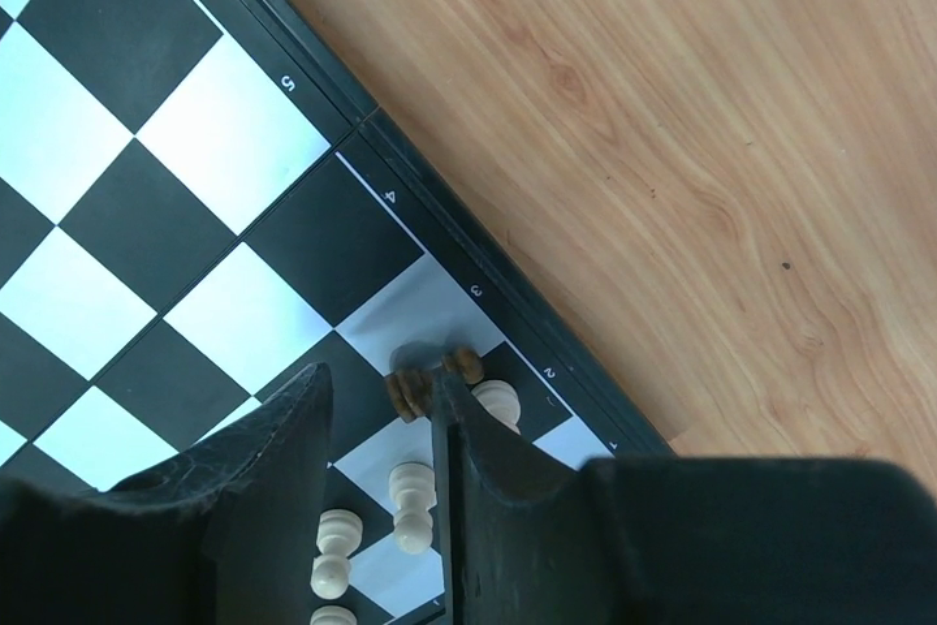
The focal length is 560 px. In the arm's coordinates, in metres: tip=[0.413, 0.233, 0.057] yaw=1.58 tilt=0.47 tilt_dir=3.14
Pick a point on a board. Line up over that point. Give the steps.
Board: at (160, 222)
Going straight down, the gripper lands at: (382, 347)
Error right in the image: about -0.059 m
Error up in the image: about 0.039 m
Image right, in the arm's axes = (cos(yaw), sin(yaw)) = (cos(1.58), sin(1.58)) = (-0.009, 1.000)
Image up, in the arm's axes = (-sin(yaw), cos(yaw)) = (-1.000, -0.009)
Move = error right * image right + error up * image up = -0.059 * (-0.009, 1.000) + 0.039 * (-1.000, -0.009) = (-0.038, -0.059) m
Goal = tip + move = (0.413, 0.233) + (-0.038, -0.059) = (0.375, 0.174) m
Length of the move = sqrt((-0.038)^2 + (-0.059)^2) = 0.070 m
Lined up already (within 0.02 m)? 0.070 >= 0.02, so no
